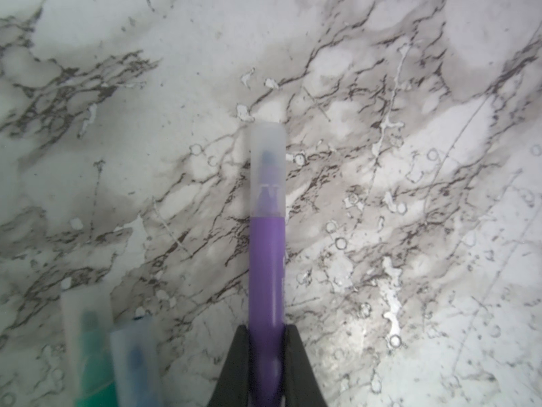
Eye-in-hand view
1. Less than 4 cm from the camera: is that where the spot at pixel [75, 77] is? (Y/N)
N
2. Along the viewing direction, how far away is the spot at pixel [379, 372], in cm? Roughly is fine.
10 cm.
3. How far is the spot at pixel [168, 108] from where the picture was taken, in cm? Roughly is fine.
Its depth is about 10 cm.
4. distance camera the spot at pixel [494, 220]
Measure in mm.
I'd estimate 111 mm.
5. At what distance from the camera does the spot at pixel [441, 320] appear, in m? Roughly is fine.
Approximately 0.11 m.
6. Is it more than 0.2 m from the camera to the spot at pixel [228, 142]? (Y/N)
N
